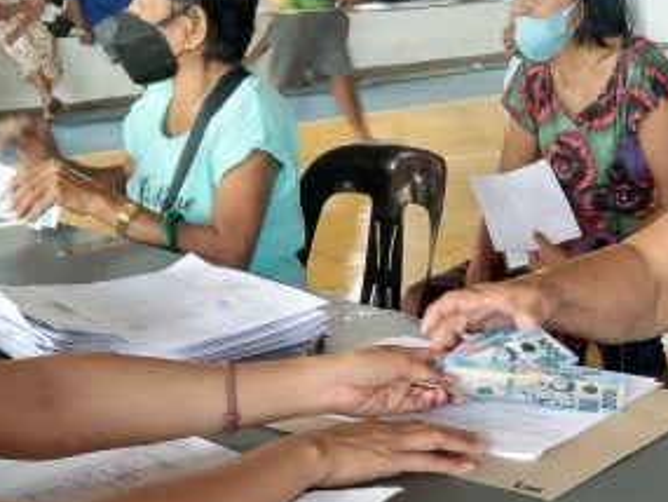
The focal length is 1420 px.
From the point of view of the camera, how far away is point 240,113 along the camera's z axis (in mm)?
2694

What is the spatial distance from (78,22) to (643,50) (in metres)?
6.92

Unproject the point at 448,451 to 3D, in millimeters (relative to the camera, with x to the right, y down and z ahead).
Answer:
(111, 193, 1357)

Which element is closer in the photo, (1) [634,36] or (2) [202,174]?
(2) [202,174]

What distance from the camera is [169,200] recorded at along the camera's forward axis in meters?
2.75

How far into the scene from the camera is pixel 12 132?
267 centimetres

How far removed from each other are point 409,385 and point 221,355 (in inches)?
10.8

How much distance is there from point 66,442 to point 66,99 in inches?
337

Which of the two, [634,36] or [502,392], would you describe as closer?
[502,392]

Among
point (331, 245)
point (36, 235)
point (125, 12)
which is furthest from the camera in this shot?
point (331, 245)

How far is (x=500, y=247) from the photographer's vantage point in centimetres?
303

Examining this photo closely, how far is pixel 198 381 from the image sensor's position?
1.49 metres

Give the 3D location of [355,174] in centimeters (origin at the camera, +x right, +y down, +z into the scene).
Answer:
(4, -16, 297)

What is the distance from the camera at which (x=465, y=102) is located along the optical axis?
31.2 ft

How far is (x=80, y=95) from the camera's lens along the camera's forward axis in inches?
388

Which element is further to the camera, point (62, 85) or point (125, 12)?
point (62, 85)

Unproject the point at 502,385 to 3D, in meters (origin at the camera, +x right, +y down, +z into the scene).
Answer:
(0.19, 0.15, 1.55)

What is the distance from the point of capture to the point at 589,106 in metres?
3.13

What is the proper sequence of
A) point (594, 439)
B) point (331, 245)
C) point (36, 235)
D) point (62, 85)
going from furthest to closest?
point (62, 85) > point (331, 245) > point (36, 235) > point (594, 439)

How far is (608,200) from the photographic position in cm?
312

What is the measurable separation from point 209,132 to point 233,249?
0.89 ft

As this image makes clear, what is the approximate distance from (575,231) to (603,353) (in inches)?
10.3

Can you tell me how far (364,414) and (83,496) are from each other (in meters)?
0.33
